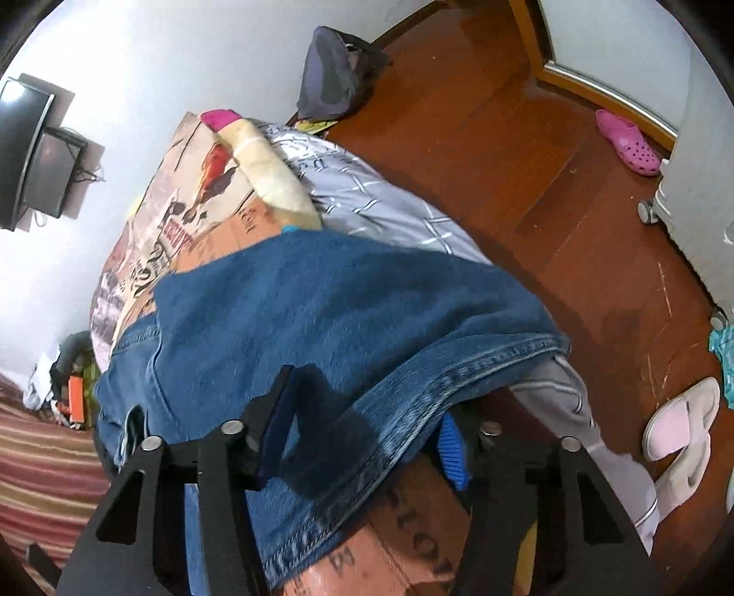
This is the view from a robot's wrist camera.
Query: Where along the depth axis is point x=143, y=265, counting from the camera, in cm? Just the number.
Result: 52.3
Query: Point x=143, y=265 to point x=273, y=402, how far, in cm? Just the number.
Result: 66.0
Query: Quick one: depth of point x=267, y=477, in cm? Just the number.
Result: 6.5
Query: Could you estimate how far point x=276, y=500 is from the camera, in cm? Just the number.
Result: 8.2
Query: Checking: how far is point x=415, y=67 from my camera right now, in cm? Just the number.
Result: 91.5
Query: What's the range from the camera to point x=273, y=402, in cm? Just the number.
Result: 8.4
